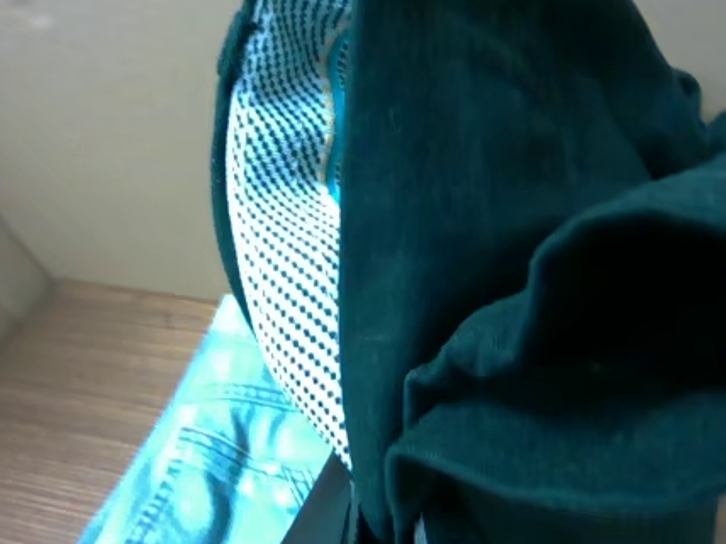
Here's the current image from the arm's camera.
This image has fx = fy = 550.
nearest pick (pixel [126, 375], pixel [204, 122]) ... pixel [204, 122]
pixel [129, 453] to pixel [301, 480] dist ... 5.6 inches
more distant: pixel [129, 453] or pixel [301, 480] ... pixel [129, 453]
